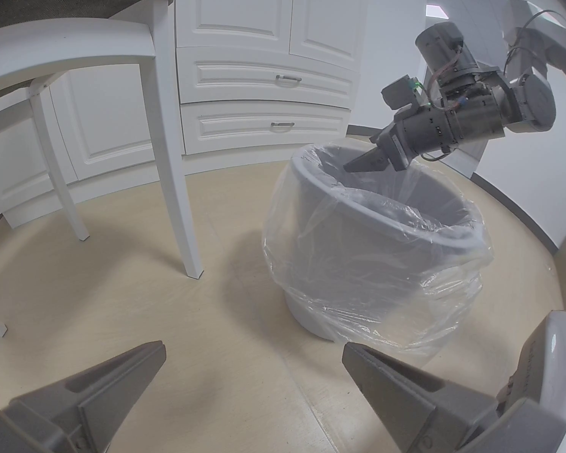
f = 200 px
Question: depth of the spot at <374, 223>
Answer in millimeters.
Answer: The spot at <374, 223> sits about 131 millimeters away.

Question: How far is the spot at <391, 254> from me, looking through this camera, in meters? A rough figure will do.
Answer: About 0.13 meters from the camera.

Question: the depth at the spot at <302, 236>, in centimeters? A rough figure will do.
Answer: The depth is 17 centimeters.

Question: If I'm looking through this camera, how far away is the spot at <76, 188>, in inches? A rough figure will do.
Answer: 18 inches from the camera.

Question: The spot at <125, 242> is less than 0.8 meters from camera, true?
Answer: Yes

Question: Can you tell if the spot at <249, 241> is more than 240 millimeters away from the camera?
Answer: Yes

